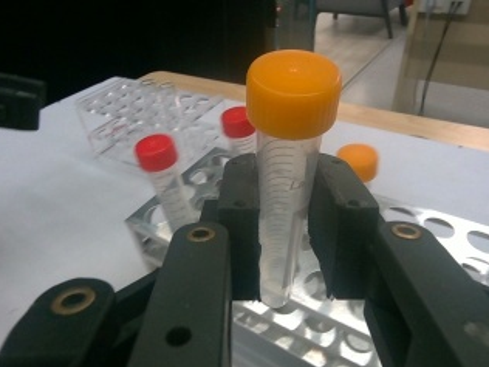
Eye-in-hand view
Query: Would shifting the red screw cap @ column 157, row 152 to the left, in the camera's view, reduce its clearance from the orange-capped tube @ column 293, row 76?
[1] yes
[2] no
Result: [2]
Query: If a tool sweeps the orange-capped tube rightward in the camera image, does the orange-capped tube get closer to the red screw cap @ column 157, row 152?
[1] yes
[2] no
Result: [2]
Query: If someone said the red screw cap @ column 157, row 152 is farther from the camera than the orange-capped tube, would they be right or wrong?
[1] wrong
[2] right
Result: [2]
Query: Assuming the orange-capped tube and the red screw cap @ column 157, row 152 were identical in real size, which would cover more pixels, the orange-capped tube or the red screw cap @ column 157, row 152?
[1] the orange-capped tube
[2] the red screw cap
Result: [1]
